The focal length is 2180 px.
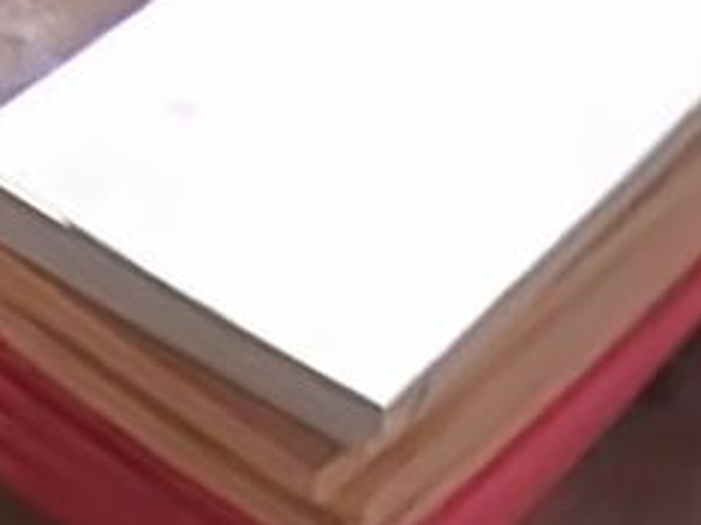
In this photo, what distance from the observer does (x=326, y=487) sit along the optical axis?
58.4 centimetres

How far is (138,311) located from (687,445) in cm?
23.4

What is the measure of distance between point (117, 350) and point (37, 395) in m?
0.05

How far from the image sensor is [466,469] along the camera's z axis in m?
0.63

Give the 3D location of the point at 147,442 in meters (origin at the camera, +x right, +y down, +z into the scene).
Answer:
(-0.059, 0.052, 0.631)

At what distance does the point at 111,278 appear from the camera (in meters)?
0.60

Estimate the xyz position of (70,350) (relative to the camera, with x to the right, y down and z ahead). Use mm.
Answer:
(-82, 26, 632)

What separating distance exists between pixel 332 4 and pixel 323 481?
168mm

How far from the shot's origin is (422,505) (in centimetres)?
61.9

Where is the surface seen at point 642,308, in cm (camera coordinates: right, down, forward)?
(8.6, 1.3, 66.1)

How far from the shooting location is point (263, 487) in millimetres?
605

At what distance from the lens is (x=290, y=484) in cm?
59.4

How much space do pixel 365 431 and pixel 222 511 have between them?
0.08m

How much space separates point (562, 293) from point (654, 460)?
0.472ft

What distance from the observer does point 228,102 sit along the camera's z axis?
63.9cm

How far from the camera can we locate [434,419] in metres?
0.59

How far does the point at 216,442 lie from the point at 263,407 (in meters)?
0.03

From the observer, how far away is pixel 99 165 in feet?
2.01
